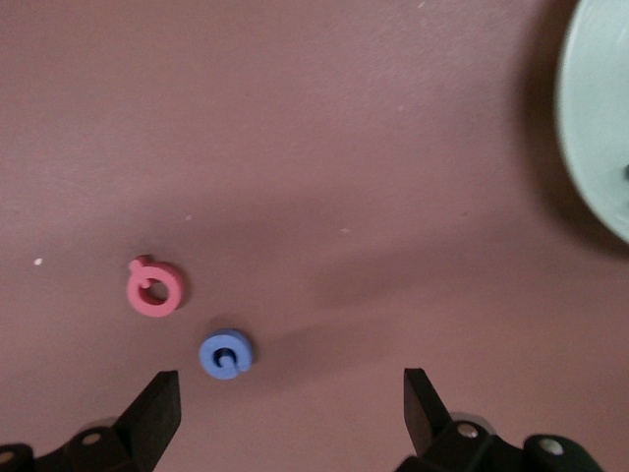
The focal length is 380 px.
Before approaching the green plate near (x=593, y=81), the arm must first move 15.6 cm to the right and 13.7 cm up.
Measured along the approach axis, the fingertips are short of the green plate near (x=593, y=81) by 4.9 cm.
